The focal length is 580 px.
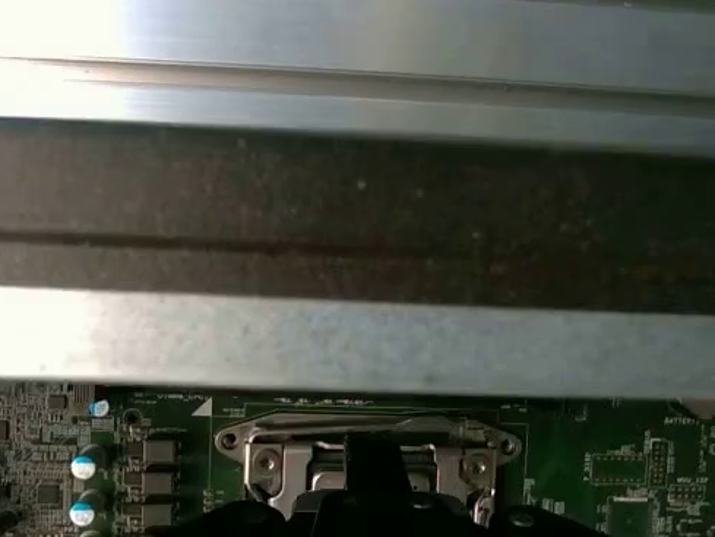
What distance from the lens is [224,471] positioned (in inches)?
7.64

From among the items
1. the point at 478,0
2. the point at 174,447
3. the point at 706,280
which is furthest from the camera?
the point at 478,0

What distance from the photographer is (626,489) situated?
8.16 inches

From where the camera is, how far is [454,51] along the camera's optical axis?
0.226 m

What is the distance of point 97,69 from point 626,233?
0.731ft

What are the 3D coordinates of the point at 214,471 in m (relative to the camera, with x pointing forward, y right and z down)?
(0.194, -0.048, 0.069)

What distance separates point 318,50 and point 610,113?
0.395 ft

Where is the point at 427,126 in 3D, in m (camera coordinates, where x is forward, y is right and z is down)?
(0.232, 0.028, -0.057)

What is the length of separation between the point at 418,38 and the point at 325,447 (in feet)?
0.509

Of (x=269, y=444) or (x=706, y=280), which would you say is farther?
(x=269, y=444)

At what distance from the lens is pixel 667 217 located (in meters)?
0.044

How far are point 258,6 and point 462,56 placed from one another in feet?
0.265

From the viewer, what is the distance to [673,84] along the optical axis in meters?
0.236

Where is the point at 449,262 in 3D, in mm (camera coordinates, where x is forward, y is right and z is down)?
(43, 7, 0)

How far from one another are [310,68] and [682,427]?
0.624ft

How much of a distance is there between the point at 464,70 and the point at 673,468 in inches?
6.54

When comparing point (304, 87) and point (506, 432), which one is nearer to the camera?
point (506, 432)

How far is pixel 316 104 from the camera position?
22.7 centimetres

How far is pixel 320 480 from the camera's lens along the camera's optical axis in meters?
0.189

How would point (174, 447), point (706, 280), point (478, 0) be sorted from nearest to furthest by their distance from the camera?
point (706, 280), point (174, 447), point (478, 0)

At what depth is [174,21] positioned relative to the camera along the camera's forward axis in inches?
8.48

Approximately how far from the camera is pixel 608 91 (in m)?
0.235

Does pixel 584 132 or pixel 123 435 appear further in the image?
pixel 584 132
